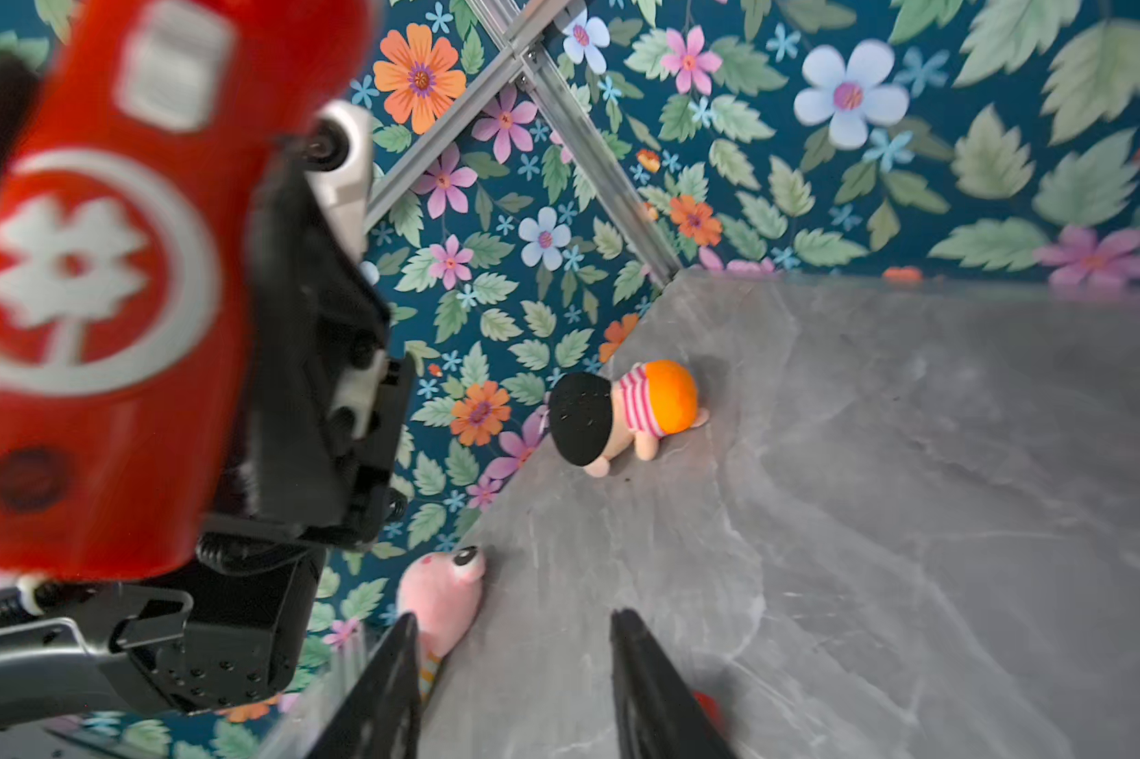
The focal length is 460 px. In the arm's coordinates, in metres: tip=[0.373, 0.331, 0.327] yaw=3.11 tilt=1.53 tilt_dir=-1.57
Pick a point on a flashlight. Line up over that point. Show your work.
Flashlight: pixel (96, 292)
Spot straight below the gripper: (506, 635)
Gap right in the picture ≈ -0.002 m
Gap up in the picture ≈ 0.003 m
Picture right, in the arm's axes = (cos(yaw), sin(yaw)) = (cos(3.11), sin(3.11)) = (-1.000, 0.032)
Picture up, in the arm's axes = (-sin(yaw), cos(yaw)) = (-0.032, -1.000)
Move = gap right * picture right + gap up * picture up = -0.002 * (-1.000, 0.032) + 0.003 * (-0.032, -1.000) = (0.002, -0.003) m
Target = tip + move = (0.373, 0.331) + (0.002, -0.003) = (0.375, 0.328) m
Distance to move = sqrt(0.002^2 + (-0.003)^2) = 0.004 m
Lined up before moving (within 0.02 m)? 0.004 < 0.02, so yes
